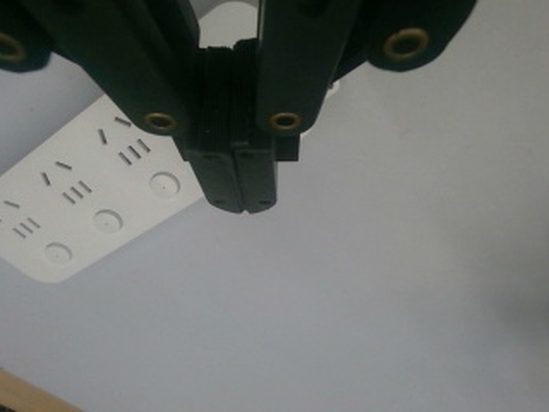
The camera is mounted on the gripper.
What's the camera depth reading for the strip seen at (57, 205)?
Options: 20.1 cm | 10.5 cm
20.1 cm

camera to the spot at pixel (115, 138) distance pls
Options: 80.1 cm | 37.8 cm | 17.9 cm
17.9 cm

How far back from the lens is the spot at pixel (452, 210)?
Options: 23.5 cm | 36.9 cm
23.5 cm

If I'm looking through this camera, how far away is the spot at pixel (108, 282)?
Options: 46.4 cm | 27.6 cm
27.6 cm

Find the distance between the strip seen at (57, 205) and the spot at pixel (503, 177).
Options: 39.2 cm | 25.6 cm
25.6 cm

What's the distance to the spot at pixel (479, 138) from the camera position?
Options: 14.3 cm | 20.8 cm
20.8 cm

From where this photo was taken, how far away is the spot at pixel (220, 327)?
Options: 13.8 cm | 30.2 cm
30.2 cm

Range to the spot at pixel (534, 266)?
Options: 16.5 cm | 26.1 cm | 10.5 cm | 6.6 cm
26.1 cm

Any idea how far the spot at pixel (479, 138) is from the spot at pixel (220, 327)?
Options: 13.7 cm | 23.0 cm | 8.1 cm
23.0 cm

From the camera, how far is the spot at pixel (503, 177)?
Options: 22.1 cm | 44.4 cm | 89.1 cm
22.1 cm

